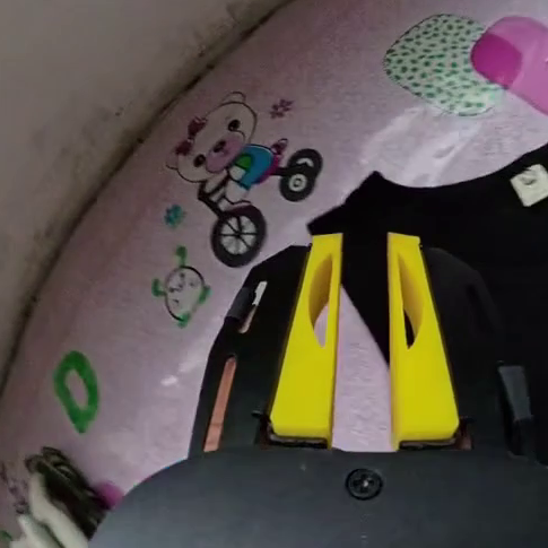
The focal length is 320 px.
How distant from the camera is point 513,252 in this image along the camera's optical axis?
0.183 metres

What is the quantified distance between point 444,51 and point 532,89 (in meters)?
0.099

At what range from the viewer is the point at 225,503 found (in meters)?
0.051

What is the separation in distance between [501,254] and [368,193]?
4.44 inches

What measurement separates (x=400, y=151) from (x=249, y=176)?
139 millimetres

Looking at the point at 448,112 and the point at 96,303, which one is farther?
the point at 96,303

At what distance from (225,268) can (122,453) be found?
0.225m

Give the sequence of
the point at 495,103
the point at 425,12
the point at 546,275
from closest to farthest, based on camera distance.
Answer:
the point at 546,275, the point at 495,103, the point at 425,12

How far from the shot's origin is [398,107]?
24.5 centimetres

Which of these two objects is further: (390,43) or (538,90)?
(390,43)

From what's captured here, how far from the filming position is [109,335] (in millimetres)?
323

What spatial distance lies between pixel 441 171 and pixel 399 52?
14.8 cm

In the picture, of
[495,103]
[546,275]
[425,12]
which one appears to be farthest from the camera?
[425,12]

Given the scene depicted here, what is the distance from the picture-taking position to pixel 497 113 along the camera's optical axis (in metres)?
0.207

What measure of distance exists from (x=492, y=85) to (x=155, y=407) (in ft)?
1.434

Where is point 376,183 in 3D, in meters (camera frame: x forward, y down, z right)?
(0.237, -0.072, 0.080)

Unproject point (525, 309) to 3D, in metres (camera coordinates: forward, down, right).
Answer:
(0.174, 0.029, 0.171)

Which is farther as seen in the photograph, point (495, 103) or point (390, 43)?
point (390, 43)

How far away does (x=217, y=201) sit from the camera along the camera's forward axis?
30.1 centimetres

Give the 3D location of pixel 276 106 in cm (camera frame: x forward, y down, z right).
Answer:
(29.6, -16.6, -0.4)

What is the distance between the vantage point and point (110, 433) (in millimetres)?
304

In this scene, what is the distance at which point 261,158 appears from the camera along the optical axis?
29.0 cm

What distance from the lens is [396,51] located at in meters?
0.257
